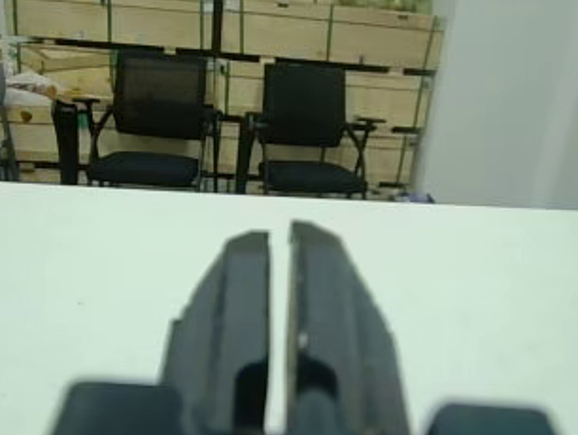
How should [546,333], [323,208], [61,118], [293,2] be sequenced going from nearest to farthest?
[546,333] → [323,208] → [61,118] → [293,2]

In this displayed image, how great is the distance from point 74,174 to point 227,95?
0.90 metres

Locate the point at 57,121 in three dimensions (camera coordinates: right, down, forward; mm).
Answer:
(-1027, -419, 2524)

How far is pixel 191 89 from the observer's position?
2.81 m

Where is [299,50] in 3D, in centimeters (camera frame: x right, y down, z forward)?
(5.2, -85.4, 301.6)

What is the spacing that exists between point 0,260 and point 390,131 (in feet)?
9.46

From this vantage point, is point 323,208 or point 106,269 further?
point 323,208

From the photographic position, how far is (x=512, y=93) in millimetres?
2947

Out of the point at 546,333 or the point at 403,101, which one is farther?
the point at 403,101

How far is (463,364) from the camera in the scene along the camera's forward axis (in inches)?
13.52

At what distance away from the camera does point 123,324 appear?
35.6 cm

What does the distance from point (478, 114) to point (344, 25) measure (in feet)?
2.71

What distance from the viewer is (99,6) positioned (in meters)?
2.82

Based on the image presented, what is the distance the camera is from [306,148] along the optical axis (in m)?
3.09

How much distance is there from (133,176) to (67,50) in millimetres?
781

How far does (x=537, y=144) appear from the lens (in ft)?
9.87

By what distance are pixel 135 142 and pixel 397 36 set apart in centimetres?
147.0

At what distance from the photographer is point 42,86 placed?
8.770 ft

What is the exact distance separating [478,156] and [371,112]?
616 mm

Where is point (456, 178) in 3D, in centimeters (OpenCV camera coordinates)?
(89.6, -20.2, 306.3)

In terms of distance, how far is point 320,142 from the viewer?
2.96 metres

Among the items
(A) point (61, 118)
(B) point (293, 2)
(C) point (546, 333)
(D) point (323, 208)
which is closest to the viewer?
(C) point (546, 333)

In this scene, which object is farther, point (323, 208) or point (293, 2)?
point (293, 2)
